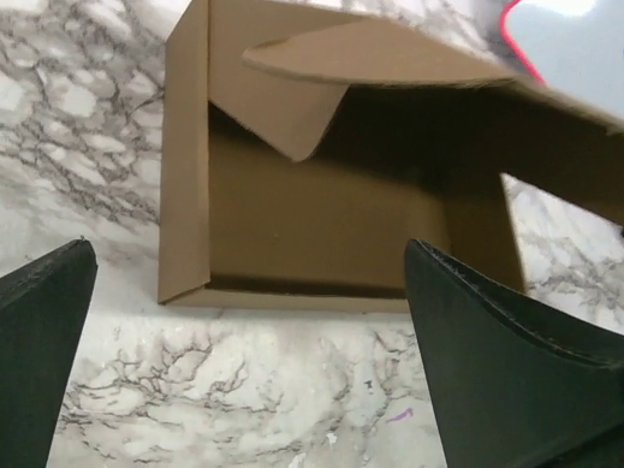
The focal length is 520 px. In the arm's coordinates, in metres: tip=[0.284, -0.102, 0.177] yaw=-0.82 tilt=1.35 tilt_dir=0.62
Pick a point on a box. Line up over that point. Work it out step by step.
Box: pixel (348, 130)
Spot straight below the gripper: (101, 335)
Offset right in the image: about 0.174 m
Offset up in the image: about 0.176 m
Image right, in the arm's axes = (cos(yaw), sin(yaw)) = (cos(-0.82), sin(-0.82)) = (0.682, -0.731)
Image up, in the arm's axes = (-sin(yaw), cos(yaw)) = (0.731, 0.682)
Move = offset right * image right + offset up * image up = 0.174 * (0.682, -0.731) + 0.176 * (0.731, 0.682) = (0.247, -0.007) m
Target = tip + move = (0.284, -0.102) + (0.247, -0.007) = (0.531, -0.109) m
Distance to move = sqrt(0.247^2 + (-0.007)^2) = 0.247 m
Lined up before the move (within 0.02 m)? 0.247 >= 0.02, so no
